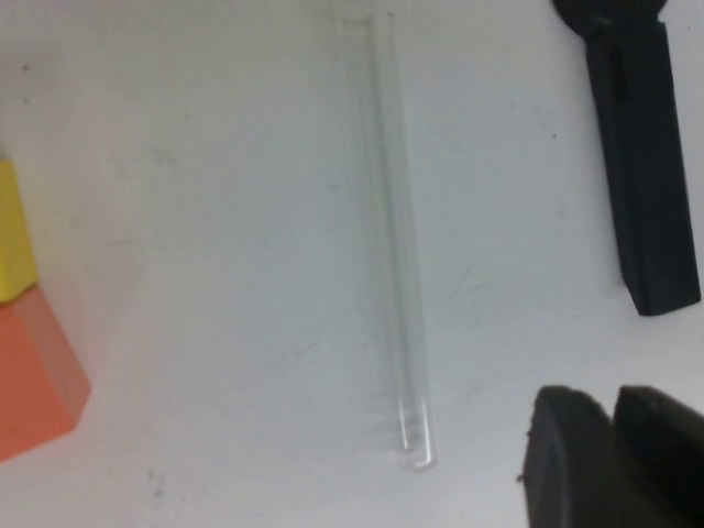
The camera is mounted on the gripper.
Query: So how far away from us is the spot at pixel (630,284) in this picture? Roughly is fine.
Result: About 0.23 m from the camera.
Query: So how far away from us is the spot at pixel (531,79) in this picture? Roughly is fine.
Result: About 0.22 m from the camera.
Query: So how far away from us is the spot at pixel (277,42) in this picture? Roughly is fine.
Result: About 0.21 m from the camera.
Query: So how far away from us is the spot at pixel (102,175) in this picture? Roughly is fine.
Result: About 0.20 m from the camera.
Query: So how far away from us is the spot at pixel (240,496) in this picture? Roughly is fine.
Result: About 0.21 m from the camera.
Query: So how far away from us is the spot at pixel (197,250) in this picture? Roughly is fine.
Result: About 0.21 m from the camera.
